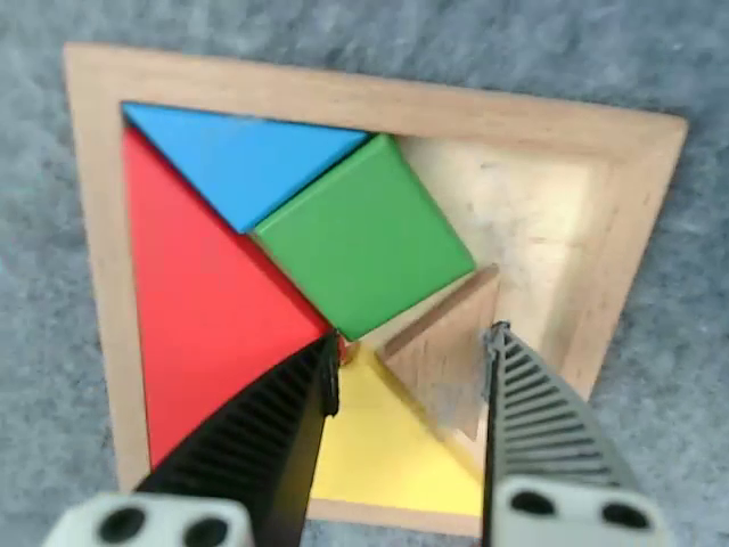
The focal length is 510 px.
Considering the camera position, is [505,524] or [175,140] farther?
[175,140]

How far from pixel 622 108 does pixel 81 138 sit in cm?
11.0

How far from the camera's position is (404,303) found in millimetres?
116

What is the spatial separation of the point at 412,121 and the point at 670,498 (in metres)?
0.134

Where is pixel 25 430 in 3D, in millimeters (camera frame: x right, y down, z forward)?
(-98, 45, 149)

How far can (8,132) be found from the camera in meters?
0.112

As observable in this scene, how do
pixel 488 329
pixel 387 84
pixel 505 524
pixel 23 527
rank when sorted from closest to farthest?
pixel 505 524 < pixel 387 84 < pixel 488 329 < pixel 23 527

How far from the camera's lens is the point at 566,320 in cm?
12.0

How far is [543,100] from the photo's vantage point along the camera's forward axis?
99 mm

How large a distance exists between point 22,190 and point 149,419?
0.209ft

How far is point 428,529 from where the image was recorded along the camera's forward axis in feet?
0.490

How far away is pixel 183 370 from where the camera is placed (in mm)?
128

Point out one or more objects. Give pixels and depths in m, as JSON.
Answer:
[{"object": "wood-coloured triangle", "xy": [444, 366], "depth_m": 0.126}]

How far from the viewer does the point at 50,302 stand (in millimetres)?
130

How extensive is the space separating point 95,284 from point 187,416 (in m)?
0.041

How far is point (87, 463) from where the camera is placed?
0.502 ft

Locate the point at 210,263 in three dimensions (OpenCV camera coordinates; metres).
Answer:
(-0.035, -0.002, 0.115)

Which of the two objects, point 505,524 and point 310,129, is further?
point 310,129
